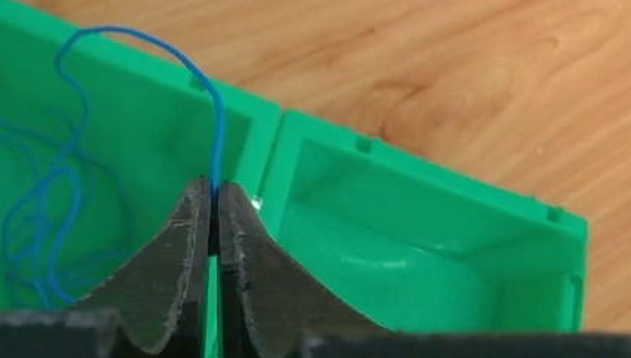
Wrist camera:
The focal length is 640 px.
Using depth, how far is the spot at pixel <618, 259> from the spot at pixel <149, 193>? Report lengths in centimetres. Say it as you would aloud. twenty-seven centimetres
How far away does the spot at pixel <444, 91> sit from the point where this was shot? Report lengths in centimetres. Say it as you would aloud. thirty-nine centimetres
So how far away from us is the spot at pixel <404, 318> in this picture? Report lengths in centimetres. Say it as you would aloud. thirty-four centimetres
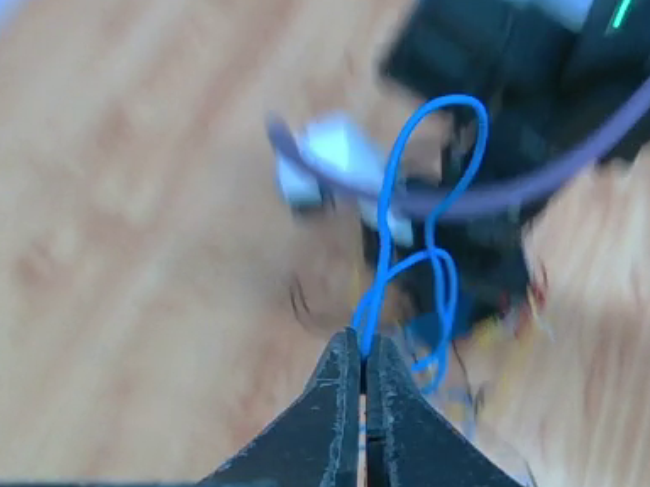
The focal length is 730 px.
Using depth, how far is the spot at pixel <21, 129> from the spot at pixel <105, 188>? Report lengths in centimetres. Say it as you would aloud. eight centimetres
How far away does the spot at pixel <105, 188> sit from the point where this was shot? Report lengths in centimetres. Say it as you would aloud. fifty-five centimetres
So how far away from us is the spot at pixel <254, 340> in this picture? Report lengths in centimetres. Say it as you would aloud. fifty centimetres
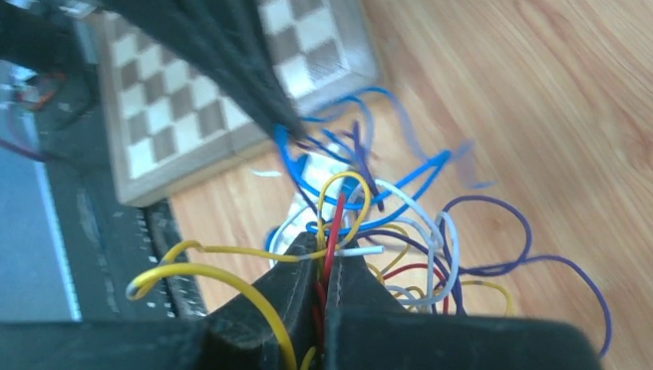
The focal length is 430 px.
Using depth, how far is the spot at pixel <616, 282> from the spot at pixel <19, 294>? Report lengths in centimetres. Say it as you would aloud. sixty-one centimetres
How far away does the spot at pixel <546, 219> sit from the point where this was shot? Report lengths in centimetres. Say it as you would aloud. twenty-eight centimetres
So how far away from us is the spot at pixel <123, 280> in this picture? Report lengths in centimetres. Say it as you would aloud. forty-four centimetres
